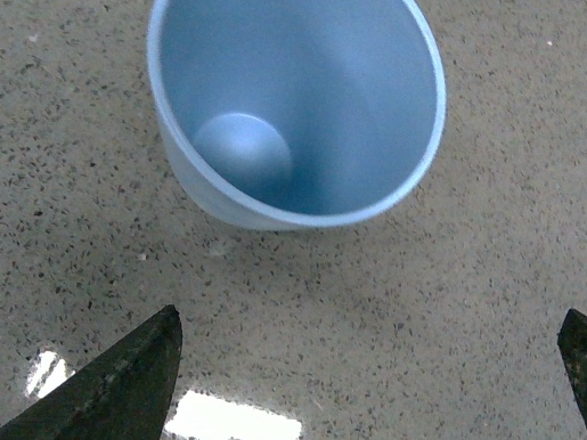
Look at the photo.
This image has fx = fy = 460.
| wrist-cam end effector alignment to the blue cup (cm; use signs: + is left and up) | 2.1, 3.5 |
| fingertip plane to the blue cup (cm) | 10.6 |
